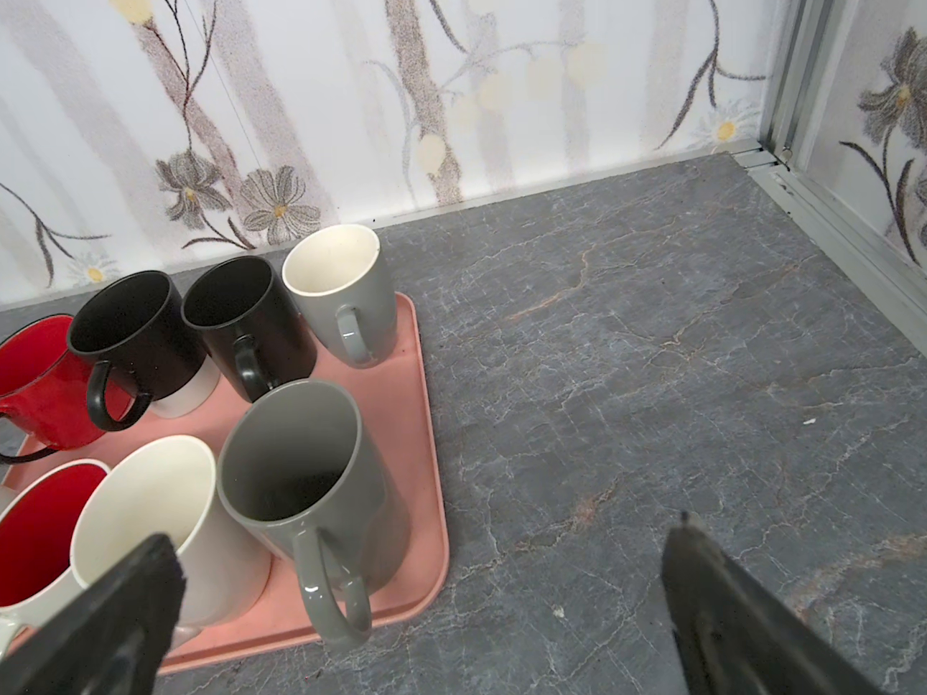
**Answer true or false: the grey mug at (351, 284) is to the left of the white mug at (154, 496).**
False.

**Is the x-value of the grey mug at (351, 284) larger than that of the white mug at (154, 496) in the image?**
Yes.

